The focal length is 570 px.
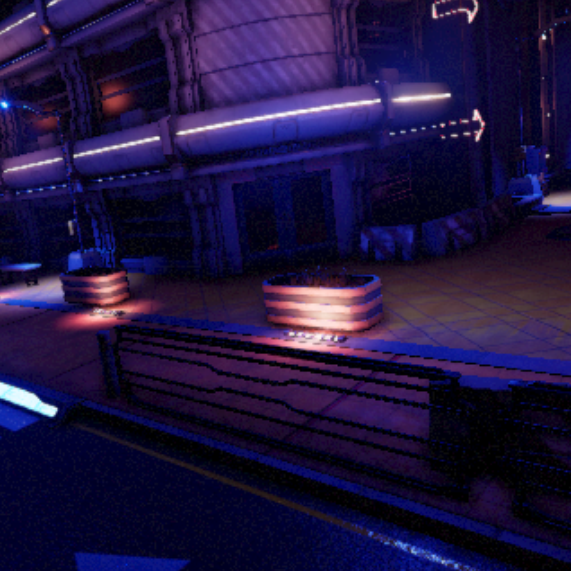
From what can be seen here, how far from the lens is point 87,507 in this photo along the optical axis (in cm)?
622

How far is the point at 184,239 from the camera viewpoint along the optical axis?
17954mm

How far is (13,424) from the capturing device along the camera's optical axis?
8484 millimetres

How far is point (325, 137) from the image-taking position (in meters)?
15.6

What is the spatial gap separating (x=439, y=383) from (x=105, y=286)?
34.9 ft

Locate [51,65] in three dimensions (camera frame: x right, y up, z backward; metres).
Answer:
(-8.43, 7.90, -19.28)

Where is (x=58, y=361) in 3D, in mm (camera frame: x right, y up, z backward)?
(-4509, -1517, -10700)

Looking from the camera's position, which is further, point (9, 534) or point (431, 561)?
point (9, 534)

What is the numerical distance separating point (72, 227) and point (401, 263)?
34.7 feet

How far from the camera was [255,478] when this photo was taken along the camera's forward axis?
6643 millimetres

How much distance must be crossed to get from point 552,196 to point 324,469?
68.9 ft

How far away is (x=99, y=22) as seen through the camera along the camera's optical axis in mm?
16288

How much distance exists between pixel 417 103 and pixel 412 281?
22.2 ft

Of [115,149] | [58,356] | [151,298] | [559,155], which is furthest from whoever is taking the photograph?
[559,155]

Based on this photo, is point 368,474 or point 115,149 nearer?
point 368,474

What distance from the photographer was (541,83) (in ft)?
88.9

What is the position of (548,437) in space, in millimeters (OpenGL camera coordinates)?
(2302, -1383, -5855)

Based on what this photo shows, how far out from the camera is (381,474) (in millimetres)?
6152

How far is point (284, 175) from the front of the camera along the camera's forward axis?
16634mm

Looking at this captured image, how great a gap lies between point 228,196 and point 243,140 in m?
2.01

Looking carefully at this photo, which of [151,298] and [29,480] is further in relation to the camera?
[151,298]

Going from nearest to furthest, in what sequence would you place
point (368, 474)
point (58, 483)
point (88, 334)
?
point (368, 474) < point (58, 483) < point (88, 334)

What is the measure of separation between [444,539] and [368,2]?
648 inches
